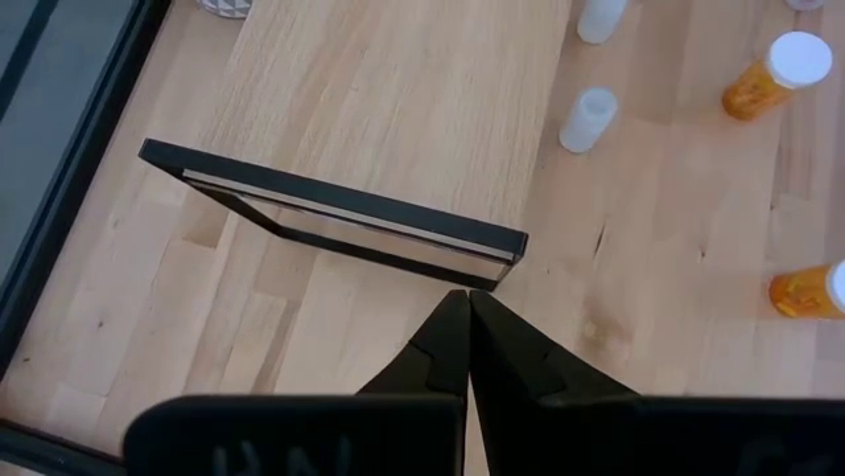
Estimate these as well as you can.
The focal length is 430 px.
To bring the white bottle seen at column 594, row 110 horizontally closer to the white cap seen at column 799, row 52, is moving it leftward in the image the wrong way? yes
Spin the picture a full turn in its own plane. Which side of the white bottle seen at column 594, row 110 is the white cap seen at column 799, row 52 on then, right or left? right
